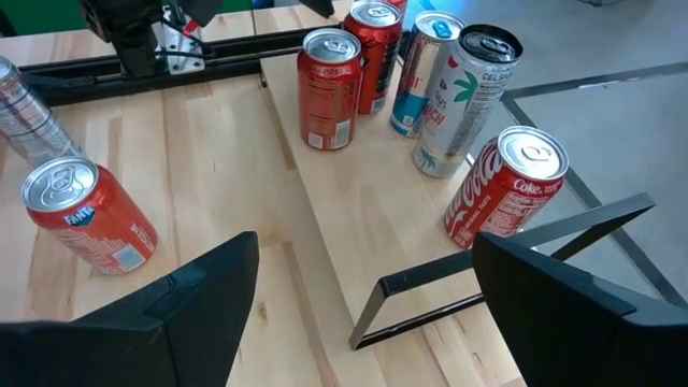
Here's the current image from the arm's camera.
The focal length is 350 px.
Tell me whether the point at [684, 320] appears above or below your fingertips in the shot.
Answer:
below
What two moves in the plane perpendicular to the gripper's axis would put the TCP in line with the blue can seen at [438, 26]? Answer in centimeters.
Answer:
right 8.3 centimeters / up 8.5 centimeters
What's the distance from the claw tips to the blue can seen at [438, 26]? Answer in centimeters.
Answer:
29.9 centimeters
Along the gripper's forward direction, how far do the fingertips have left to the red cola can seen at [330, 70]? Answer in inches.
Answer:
9.5 inches
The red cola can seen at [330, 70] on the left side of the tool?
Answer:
yes
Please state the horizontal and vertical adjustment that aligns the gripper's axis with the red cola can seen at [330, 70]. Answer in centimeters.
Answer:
left 2.1 centimeters / up 4.6 centimeters
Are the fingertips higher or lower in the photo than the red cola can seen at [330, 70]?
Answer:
lower
